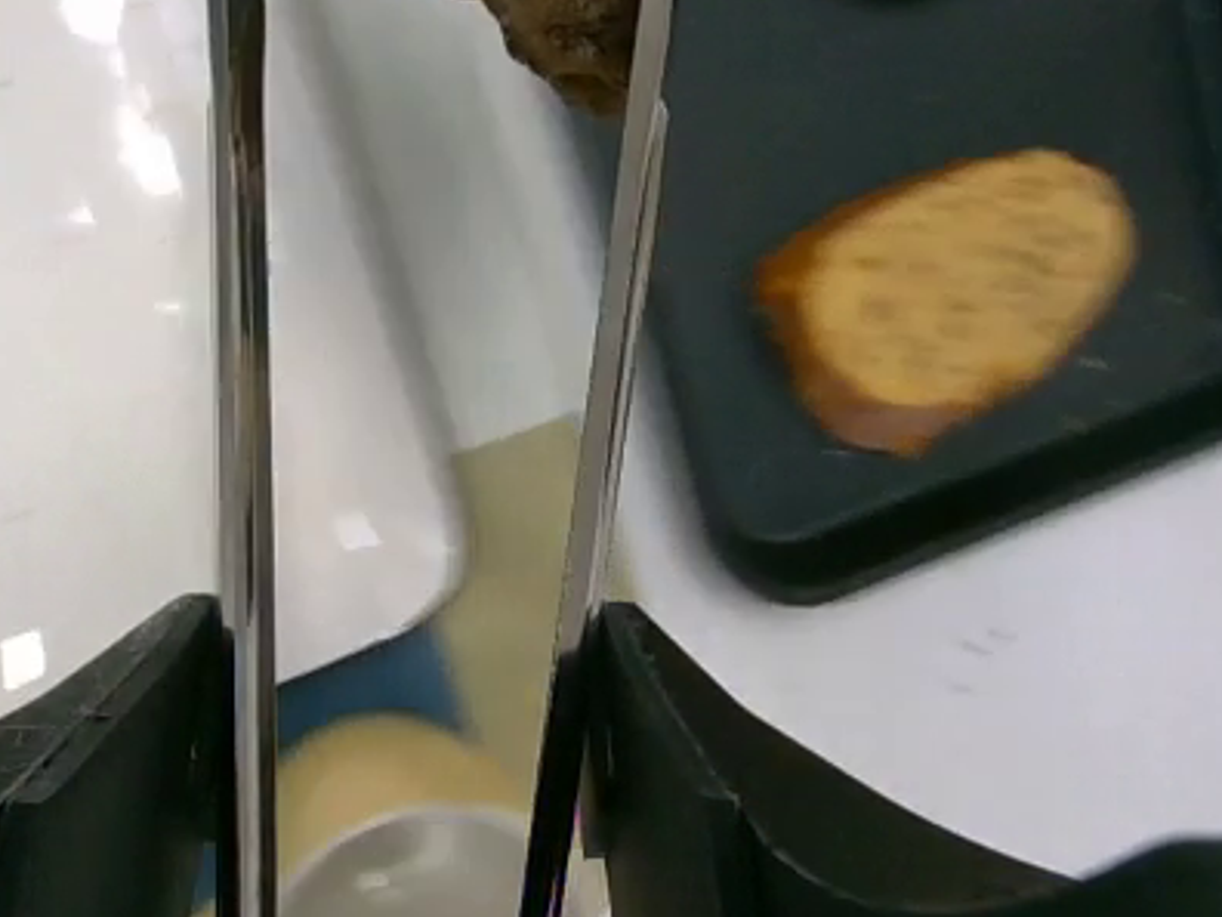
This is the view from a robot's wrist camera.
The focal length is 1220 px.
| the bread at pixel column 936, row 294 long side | 11.6 cm |
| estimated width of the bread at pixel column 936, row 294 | 7.2 cm |
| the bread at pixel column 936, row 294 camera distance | 35.5 cm |
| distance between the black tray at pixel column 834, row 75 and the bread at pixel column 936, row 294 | 7.3 cm |
